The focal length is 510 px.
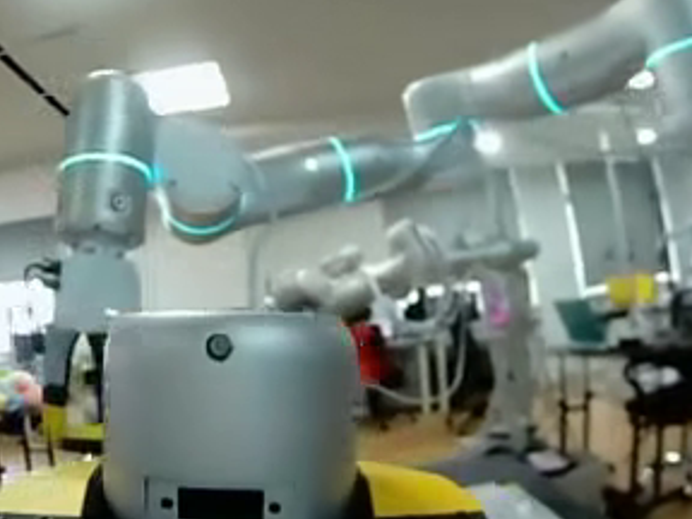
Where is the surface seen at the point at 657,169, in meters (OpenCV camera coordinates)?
(3.304, -0.881, 4.547)

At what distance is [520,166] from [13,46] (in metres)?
4.766

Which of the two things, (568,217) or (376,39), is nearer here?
(376,39)

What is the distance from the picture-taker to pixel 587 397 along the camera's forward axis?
236.1 cm

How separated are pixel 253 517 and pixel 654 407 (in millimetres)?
2374

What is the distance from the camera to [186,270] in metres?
4.735

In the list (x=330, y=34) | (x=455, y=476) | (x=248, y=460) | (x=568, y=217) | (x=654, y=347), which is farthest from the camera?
(x=568, y=217)

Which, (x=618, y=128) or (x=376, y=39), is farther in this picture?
(x=618, y=128)

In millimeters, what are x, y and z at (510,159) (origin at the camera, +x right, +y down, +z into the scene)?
(1756, -1013, 5093)

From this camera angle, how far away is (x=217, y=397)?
0.076 m

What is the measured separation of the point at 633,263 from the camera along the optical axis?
4.646m

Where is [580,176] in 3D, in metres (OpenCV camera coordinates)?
(2.553, -0.849, 5.025)

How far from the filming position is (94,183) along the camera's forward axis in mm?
448

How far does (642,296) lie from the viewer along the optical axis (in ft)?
13.351

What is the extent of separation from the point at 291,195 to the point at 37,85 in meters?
2.962

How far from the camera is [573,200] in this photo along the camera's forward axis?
507.1 centimetres

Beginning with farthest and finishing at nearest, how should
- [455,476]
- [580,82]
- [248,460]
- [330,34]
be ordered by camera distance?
1. [330,34]
2. [455,476]
3. [580,82]
4. [248,460]

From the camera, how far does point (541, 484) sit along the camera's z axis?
1.850 ft

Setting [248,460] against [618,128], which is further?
[618,128]

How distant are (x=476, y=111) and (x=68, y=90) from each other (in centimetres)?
308.4

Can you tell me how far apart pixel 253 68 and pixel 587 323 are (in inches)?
99.29

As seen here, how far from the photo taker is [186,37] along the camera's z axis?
8.624ft

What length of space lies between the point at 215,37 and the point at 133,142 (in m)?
2.576
